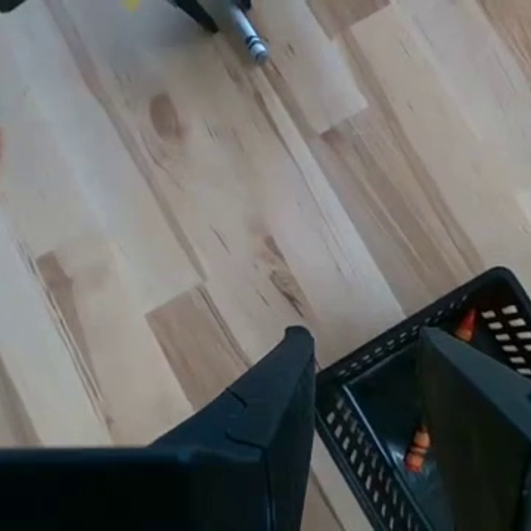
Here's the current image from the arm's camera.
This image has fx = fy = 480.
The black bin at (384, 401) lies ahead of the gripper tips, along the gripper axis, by 12.6 cm.
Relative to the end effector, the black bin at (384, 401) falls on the right.
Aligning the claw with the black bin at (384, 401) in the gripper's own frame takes 2.0 cm to the right and 10.9 cm down.
